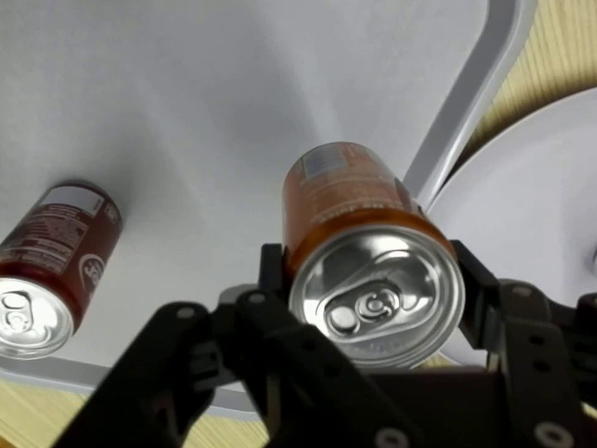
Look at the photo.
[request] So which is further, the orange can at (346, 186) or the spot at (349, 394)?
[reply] the orange can at (346, 186)
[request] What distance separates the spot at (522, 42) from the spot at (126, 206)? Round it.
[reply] 27 cm
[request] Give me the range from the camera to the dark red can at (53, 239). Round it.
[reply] 24 cm
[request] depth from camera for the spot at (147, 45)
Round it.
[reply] 26 cm
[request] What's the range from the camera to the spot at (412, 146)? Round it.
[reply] 31 cm
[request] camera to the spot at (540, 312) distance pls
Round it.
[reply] 12 cm
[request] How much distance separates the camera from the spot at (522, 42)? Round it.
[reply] 26 cm
